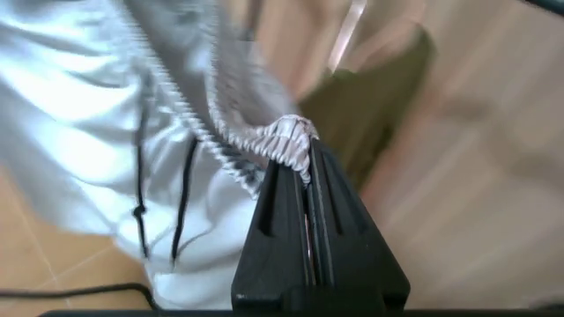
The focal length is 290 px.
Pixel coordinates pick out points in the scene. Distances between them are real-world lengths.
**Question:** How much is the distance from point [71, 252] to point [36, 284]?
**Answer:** ~13 centimetres

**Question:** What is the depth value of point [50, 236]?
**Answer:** ~103 centimetres

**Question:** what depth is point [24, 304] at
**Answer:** ~89 centimetres

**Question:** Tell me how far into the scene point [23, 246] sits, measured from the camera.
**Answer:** ~99 centimetres

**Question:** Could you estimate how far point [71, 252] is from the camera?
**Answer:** ~101 centimetres

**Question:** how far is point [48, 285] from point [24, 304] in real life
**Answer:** ~7 centimetres

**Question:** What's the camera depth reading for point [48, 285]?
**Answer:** ~93 centimetres

